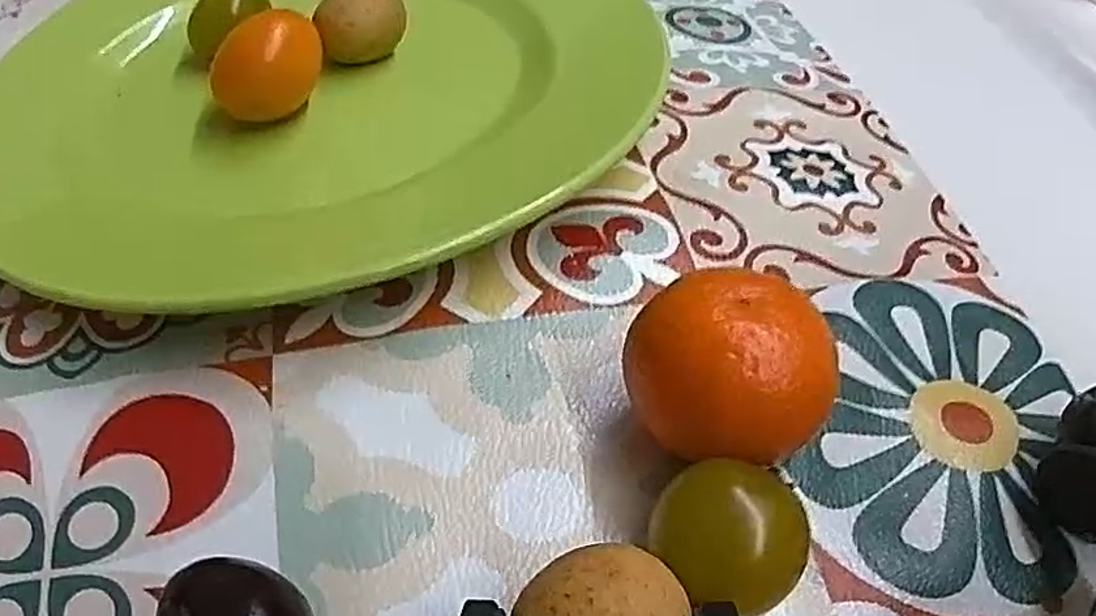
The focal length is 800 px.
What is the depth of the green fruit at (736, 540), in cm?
13.3
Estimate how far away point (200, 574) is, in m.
0.11
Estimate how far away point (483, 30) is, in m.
0.24
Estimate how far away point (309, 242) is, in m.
0.16
